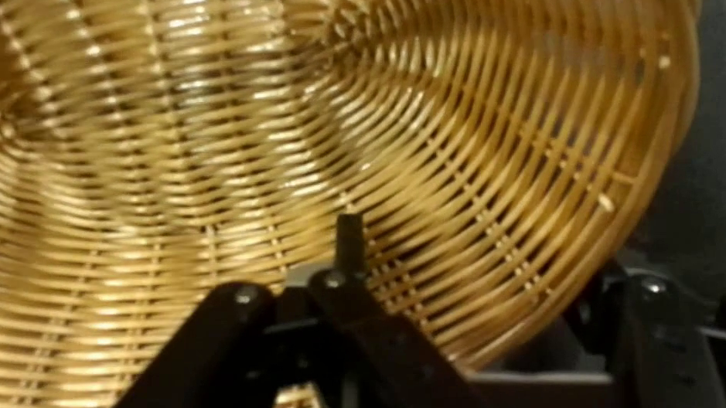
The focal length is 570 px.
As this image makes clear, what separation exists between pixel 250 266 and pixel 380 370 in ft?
0.338

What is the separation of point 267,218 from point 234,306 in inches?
3.21

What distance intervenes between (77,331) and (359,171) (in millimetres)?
98

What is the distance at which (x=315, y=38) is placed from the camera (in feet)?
0.625

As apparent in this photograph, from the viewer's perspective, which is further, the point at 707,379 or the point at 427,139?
the point at 427,139

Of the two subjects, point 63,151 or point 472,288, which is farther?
point 63,151

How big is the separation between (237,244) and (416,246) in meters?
0.063

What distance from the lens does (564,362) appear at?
0.657ft

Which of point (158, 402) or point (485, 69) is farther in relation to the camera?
point (485, 69)

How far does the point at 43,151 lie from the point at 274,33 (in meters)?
0.088

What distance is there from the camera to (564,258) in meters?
0.136

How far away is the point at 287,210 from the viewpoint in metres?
0.191

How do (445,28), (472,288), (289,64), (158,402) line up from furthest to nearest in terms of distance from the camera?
(289,64) → (445,28) → (472,288) → (158,402)

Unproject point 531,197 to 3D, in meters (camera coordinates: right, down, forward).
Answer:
(0.044, -0.002, 0.147)

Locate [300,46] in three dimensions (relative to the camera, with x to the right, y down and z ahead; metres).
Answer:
(-0.021, -0.053, 0.191)

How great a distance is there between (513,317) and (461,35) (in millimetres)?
84

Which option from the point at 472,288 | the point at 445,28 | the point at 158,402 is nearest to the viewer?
the point at 158,402

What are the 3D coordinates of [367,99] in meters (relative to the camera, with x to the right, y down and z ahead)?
(0.002, -0.036, 0.192)

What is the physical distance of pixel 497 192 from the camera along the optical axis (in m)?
0.156

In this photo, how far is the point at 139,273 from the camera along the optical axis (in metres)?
0.185

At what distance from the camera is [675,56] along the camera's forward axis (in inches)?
4.47

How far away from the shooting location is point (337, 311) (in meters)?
0.113

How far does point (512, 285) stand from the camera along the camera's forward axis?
0.470 ft
